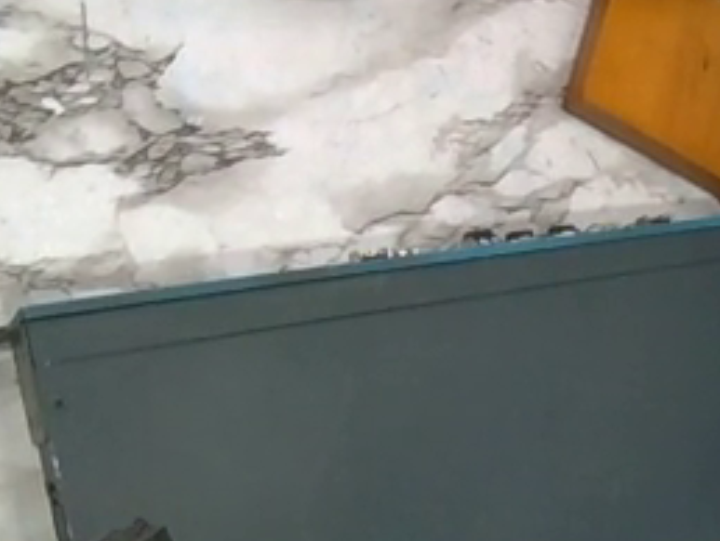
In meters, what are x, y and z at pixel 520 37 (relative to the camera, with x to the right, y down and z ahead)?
(0.079, -0.112, 0.546)

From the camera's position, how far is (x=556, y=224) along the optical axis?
0.53 m

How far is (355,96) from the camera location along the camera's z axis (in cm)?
50.7

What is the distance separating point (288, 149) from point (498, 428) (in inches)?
5.91

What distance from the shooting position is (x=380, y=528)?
0.43 meters

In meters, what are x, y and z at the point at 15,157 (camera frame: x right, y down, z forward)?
(-0.129, -0.041, 0.449)

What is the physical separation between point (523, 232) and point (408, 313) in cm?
9.3

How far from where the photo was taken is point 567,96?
54.5 centimetres

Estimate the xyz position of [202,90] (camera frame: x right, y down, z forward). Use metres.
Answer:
(-0.063, -0.073, 0.482)

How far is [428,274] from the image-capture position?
45.5 cm

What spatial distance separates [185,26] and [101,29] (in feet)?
0.11

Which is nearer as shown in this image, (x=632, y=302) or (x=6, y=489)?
(x=6, y=489)

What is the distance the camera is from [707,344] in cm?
50.2

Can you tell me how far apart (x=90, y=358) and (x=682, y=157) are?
1.019 ft

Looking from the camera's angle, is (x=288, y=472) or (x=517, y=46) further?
(x=517, y=46)

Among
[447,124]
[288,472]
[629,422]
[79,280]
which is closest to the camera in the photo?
[288,472]

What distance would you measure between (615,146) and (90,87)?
251 millimetres

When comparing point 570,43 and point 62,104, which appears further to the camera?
point 570,43

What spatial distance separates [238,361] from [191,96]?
0.12m

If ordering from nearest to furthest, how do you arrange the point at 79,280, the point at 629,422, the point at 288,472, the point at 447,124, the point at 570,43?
the point at 288,472 → the point at 79,280 → the point at 629,422 → the point at 447,124 → the point at 570,43

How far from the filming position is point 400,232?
503 mm

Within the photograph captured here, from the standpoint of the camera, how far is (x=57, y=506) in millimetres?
398

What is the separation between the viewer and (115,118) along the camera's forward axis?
466mm
